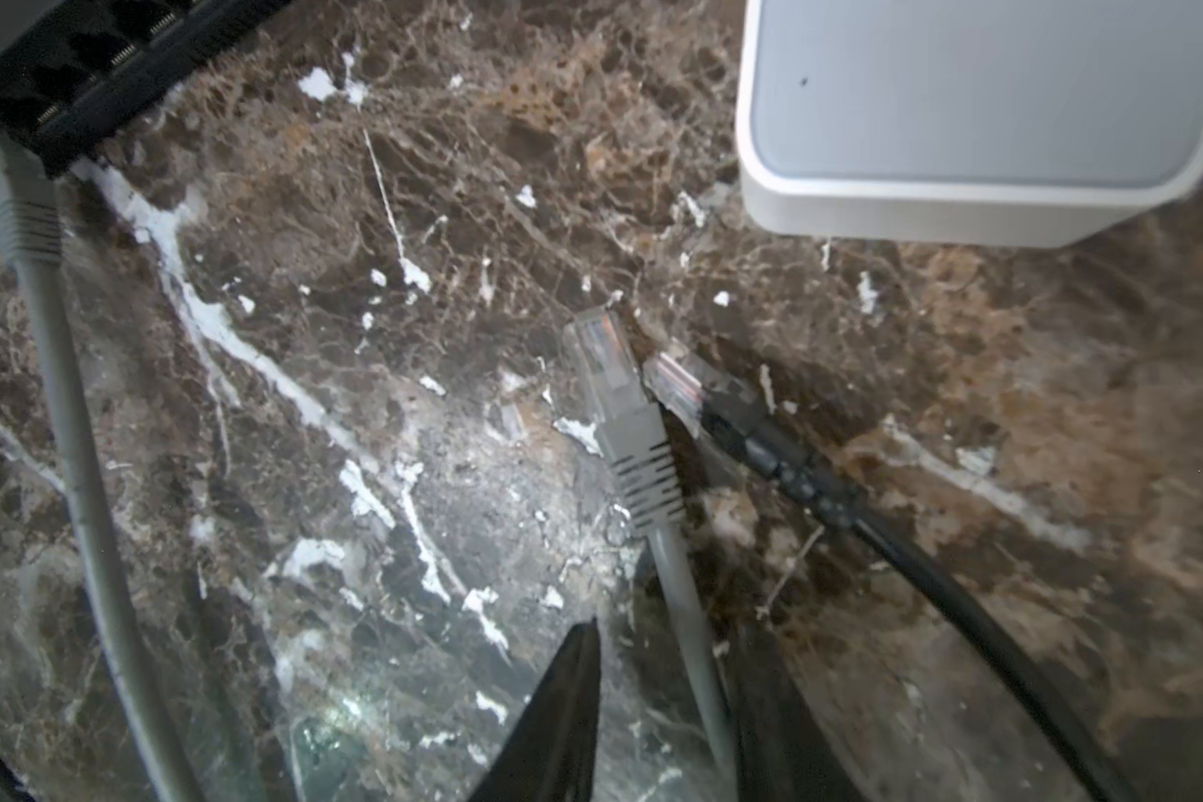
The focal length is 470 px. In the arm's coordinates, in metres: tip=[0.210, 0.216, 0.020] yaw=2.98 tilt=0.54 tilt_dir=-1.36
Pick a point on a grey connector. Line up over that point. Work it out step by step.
Grey connector: pixel (631, 431)
Spot straight below the gripper: (665, 634)
Gap right in the image ≈ -0.007 m
Gap up in the image ≈ 0.039 m
Image right, in the arm's axes = (cos(yaw), sin(yaw)) = (cos(2.98), sin(2.98)) = (-0.987, 0.161)
Image up, in the arm's axes = (-sin(yaw), cos(yaw)) = (-0.161, -0.987)
Move = gap right · image right + gap up · image up = -0.007 · (-0.987, 0.161) + 0.039 · (-0.161, -0.987) = (0.001, -0.040) m
New position = tip + move = (0.210, 0.216) + (0.001, -0.040) = (0.211, 0.176) m
Distance to move = √(0.001² + (-0.040)²) = 0.040 m
Lined up before the move (within 0.02 m)? 0.040 ≥ 0.02, so no
